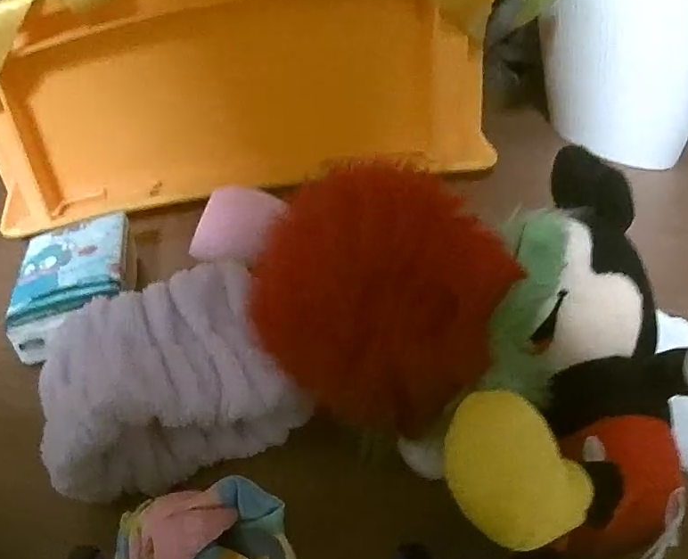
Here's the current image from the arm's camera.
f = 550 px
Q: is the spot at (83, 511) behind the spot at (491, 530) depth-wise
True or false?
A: True.
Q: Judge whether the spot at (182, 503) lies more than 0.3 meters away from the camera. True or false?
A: False.
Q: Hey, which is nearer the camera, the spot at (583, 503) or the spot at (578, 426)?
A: The spot at (583, 503) is closer.
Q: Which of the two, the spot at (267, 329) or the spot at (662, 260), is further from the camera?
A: The spot at (662, 260) is the more distant one.
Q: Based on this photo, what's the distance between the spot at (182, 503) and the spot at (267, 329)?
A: Looks like 0.051 meters.
